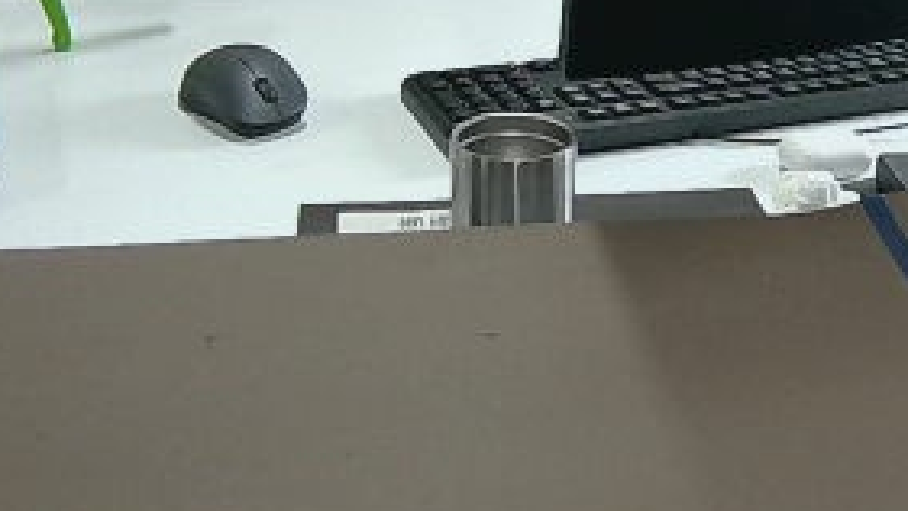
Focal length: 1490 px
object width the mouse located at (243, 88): 8.6 cm.
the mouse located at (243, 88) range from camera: 98.3 cm.
